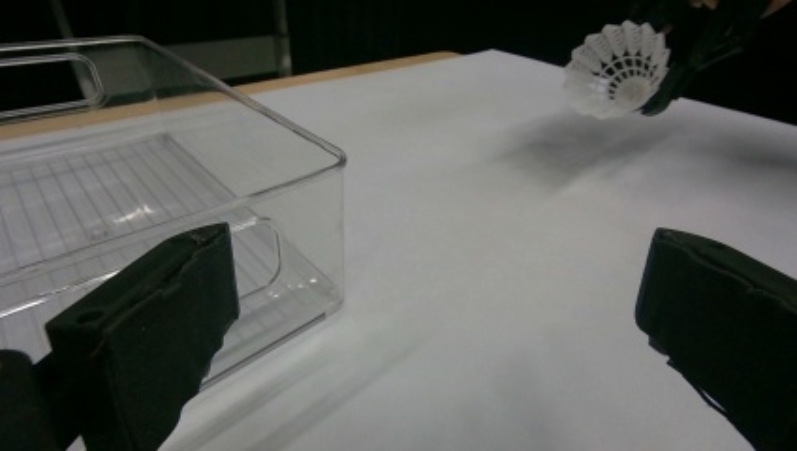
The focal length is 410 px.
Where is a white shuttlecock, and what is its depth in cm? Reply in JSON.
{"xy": [615, 70], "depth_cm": 27.7}
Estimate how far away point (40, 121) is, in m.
0.312
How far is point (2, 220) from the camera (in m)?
0.234
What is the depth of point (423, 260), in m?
0.233
